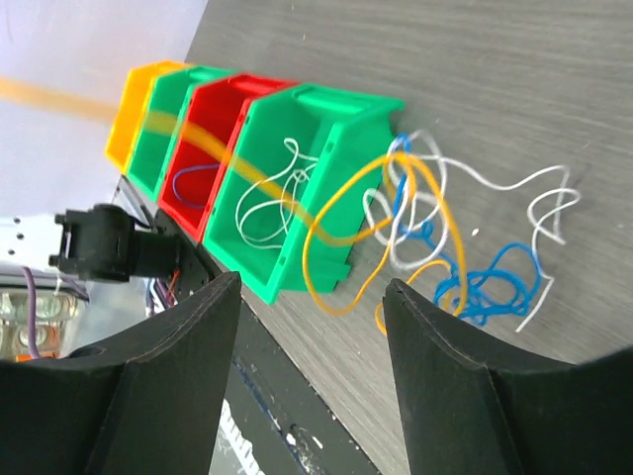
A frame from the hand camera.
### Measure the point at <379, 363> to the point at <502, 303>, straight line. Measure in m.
0.107 metres

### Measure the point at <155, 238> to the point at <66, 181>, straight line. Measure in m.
0.329 metres

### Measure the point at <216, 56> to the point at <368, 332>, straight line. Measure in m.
0.468 metres

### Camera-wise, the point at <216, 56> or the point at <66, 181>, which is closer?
The point at <216, 56>

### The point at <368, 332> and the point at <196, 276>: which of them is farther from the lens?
The point at <196, 276>

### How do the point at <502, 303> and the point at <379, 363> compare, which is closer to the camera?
The point at <502, 303>

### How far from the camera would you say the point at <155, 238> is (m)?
0.500 metres

